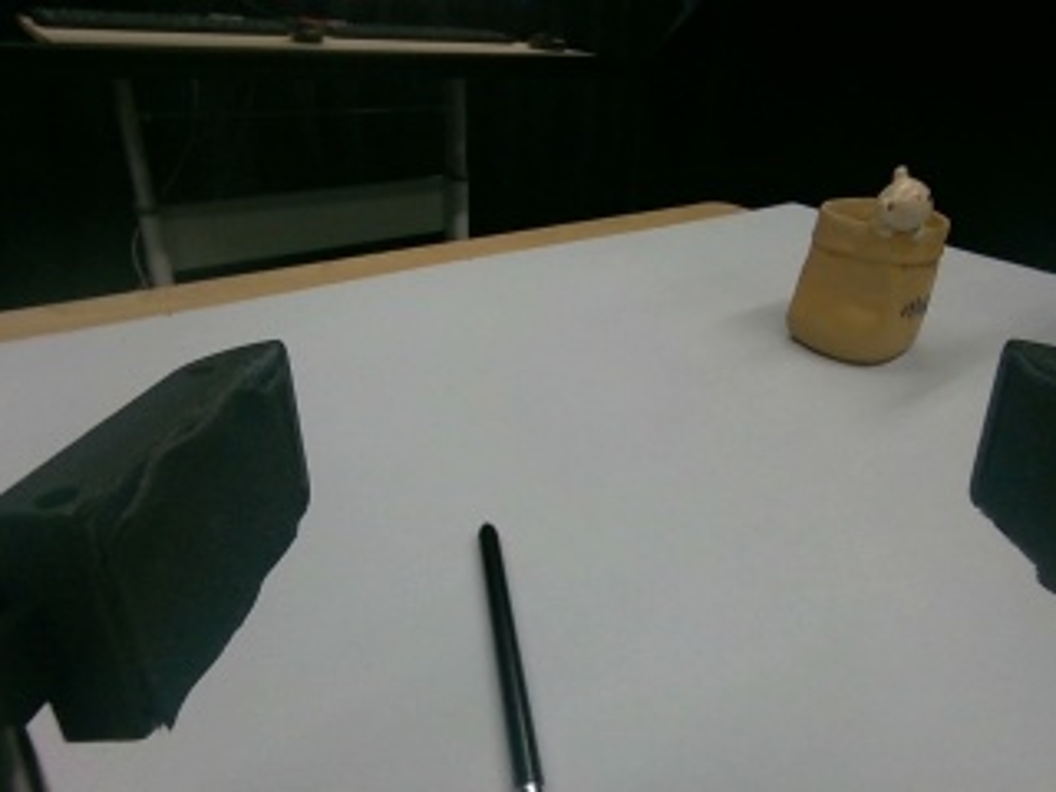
**Question:** Dragging the pot located at column 862, row 278 to the right in the image: away from the centre or toward the centre?
[A] toward the centre
[B] away from the centre
**Answer:** [B]

**Question:** Which way should a virtual pan shift the view, right or left, so that the pot located at column 862, row 278 drifts toward the centre?
[A] right
[B] left
**Answer:** [A]

